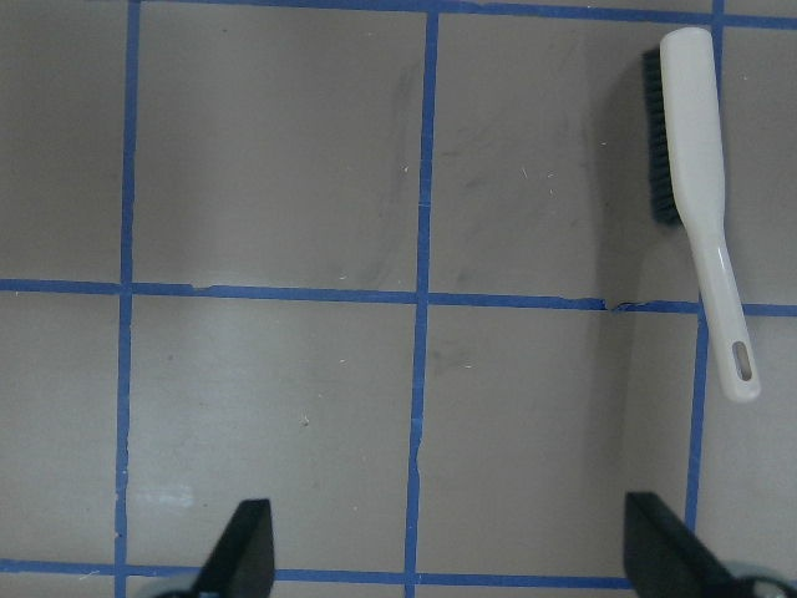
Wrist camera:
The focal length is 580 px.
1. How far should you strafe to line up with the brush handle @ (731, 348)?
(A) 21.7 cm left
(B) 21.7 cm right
B
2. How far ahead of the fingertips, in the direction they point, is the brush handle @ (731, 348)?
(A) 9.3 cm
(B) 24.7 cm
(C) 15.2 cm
B
